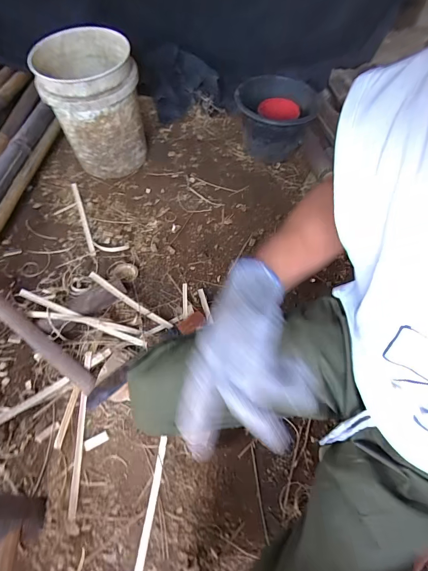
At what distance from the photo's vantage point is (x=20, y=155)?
1170mm

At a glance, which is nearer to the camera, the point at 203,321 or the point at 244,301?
the point at 244,301

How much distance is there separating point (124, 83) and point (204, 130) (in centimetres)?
45.8

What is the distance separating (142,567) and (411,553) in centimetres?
47.7

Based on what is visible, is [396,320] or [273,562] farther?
[273,562]

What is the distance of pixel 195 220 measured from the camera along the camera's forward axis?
1120 mm

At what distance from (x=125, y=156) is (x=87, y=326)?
0.64 metres

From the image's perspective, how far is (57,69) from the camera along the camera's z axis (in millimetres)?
1105

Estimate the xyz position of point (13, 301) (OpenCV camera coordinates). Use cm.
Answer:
(-56.7, 4.4, 95.3)

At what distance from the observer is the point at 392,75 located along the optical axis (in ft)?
0.81

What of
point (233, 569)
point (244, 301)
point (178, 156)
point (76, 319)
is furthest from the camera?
point (178, 156)

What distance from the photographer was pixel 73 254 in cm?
104.4

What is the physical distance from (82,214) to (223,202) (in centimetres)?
47.8

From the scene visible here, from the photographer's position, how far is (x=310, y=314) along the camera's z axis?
49.0 cm

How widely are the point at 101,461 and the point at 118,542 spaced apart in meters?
0.15

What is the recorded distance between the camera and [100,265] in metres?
1.03

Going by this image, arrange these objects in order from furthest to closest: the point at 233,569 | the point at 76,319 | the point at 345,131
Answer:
the point at 76,319, the point at 233,569, the point at 345,131

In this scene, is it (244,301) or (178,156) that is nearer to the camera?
(244,301)

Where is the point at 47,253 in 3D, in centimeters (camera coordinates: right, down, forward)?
(-52.0, -10.1, 105.8)

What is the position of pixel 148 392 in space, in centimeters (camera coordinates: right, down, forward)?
(-8.5, 13.9, 44.0)

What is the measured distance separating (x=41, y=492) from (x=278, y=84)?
4.520ft

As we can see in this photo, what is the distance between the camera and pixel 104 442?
73.3 cm

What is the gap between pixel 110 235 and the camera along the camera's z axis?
110.0cm
